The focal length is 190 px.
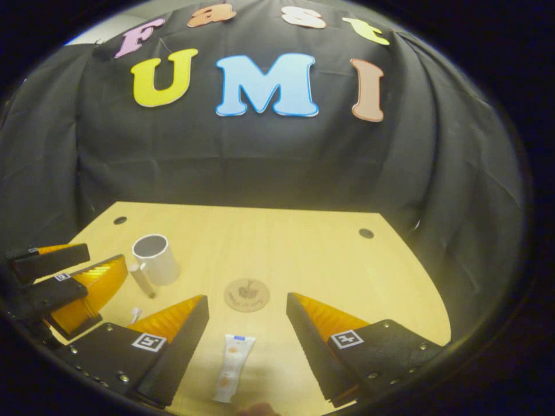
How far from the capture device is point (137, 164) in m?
0.615

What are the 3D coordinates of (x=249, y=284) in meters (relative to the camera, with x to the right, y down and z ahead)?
(-0.054, 0.182, 0.355)

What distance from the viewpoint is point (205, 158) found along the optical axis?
2.080ft

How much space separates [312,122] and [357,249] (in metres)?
0.475

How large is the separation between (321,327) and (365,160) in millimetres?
677

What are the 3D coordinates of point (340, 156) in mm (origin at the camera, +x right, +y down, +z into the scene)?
(230, -208, 618)

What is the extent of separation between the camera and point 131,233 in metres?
0.445

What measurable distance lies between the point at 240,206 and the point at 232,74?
1.912 ft

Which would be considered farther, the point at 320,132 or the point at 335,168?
the point at 335,168

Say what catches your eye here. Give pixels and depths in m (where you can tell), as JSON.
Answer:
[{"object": "round brown coaster", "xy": [247, 294], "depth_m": 0.330}, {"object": "toothpaste tube", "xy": [233, 367]}, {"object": "pale wooden worktop", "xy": [281, 248], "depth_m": 0.477}]

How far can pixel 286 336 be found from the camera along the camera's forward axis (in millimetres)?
248

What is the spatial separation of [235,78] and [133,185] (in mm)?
681

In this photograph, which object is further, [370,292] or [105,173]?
[105,173]

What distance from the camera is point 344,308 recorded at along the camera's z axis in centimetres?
30.9

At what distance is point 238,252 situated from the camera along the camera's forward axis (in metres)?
0.445

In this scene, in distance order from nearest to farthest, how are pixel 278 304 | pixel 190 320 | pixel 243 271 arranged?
pixel 190 320, pixel 278 304, pixel 243 271

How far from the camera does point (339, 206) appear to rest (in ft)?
2.341

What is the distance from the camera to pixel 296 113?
1.807ft
